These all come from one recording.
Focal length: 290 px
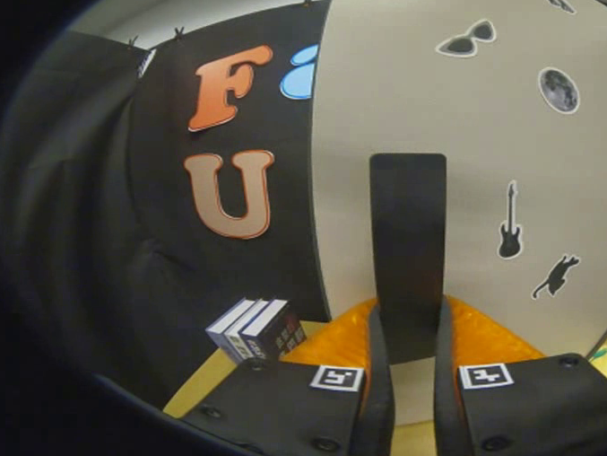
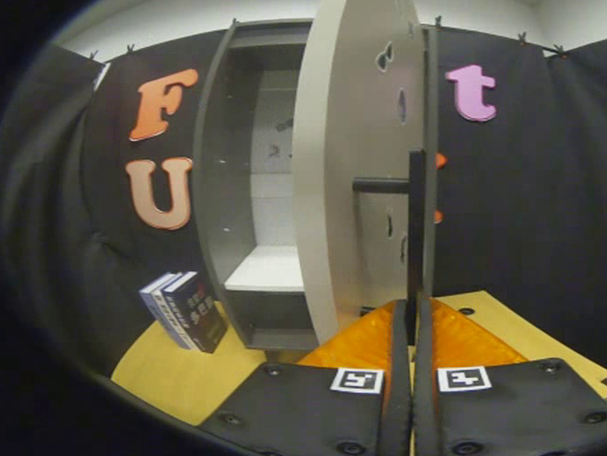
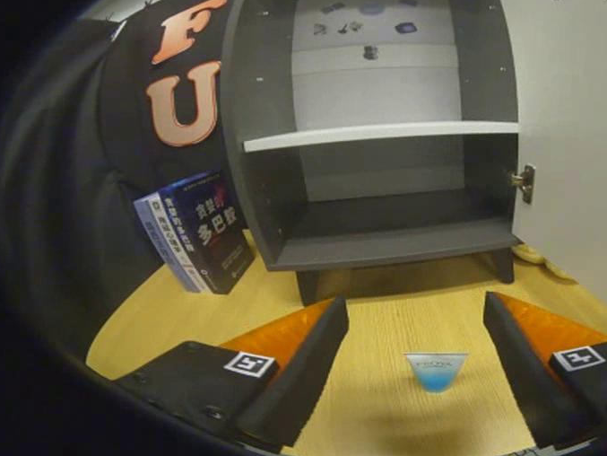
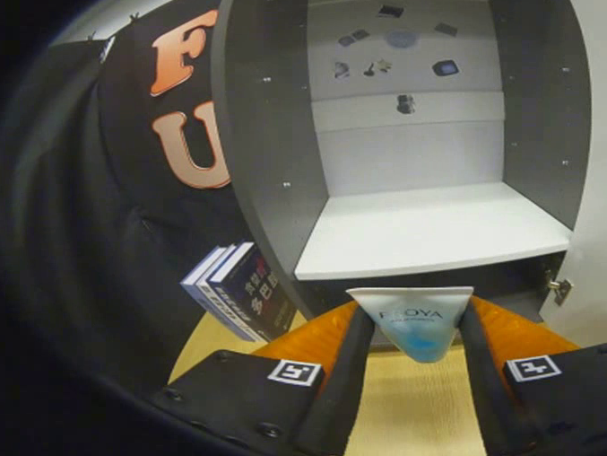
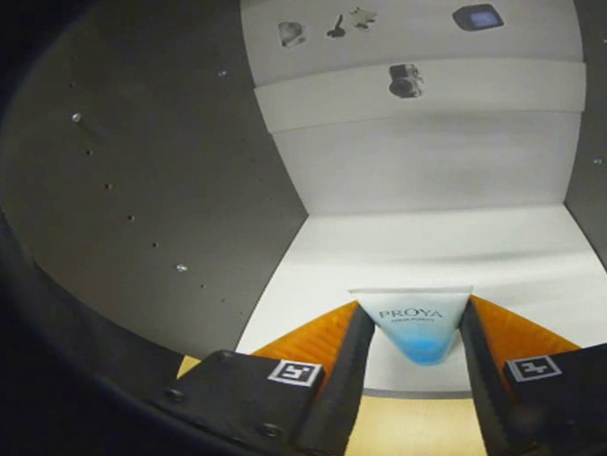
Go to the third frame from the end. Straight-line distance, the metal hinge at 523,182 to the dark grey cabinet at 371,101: 15.5 in.
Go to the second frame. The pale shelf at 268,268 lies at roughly 26.0 in from the camera.
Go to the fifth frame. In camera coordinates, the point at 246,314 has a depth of 12.7 in.
